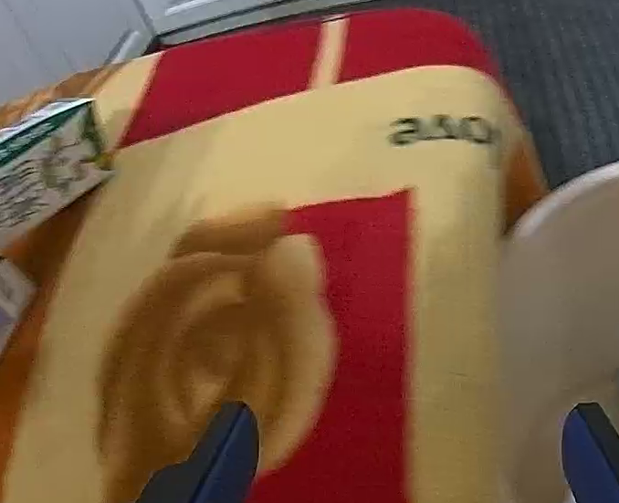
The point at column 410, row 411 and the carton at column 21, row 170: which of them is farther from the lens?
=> The carton at column 21, row 170
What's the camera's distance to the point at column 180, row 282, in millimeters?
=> 242 mm
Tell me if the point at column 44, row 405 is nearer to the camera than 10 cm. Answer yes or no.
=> No
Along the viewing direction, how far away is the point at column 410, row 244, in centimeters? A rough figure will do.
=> 21 cm
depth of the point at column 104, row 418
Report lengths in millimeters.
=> 212 mm
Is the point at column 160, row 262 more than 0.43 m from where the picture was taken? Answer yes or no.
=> No
